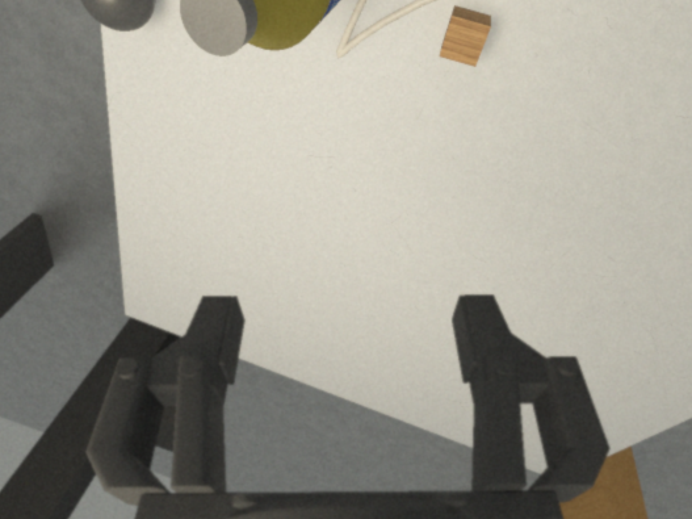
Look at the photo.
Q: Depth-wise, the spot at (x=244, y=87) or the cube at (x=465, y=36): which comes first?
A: The cube at (x=465, y=36).
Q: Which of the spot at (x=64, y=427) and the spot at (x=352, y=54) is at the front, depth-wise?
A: The spot at (x=352, y=54).
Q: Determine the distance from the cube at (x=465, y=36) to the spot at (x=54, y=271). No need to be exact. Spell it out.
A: Two hundred thirty-six centimetres.
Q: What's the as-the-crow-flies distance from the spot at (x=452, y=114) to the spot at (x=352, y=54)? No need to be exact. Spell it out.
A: Ten centimetres.
